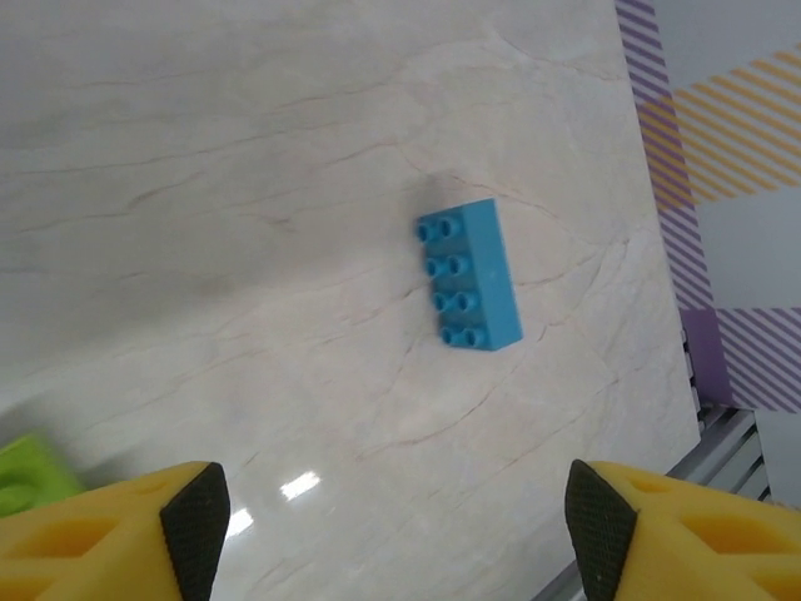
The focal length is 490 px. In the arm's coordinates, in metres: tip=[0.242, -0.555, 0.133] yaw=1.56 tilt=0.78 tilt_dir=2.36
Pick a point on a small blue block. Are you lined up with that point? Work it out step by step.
Small blue block: pixel (459, 237)
Spot straight below the gripper: (230, 415)
Error right in the image ≈ 0.084 m
Error up in the image ≈ 0.070 m
Image right, in the arm's axes = (cos(yaw), sin(yaw)) = (cos(1.56), sin(1.56)) = (0.011, 1.000)
Image up, in the arm's axes = (-sin(yaw), cos(yaw)) = (-1.000, 0.011)
Move = error right × image right + error up × image up = 0.084 × (0.011, 1.000) + 0.070 × (-1.000, 0.011) = (-0.069, 0.085) m
Target = tip + move = (0.242, -0.555) + (-0.069, 0.085) = (0.173, -0.470) m
Length of the move = √((-0.069)² + 0.085²) = 0.109 m
Lined up (within 0.02 m)? 0.109 ≥ 0.02, so no
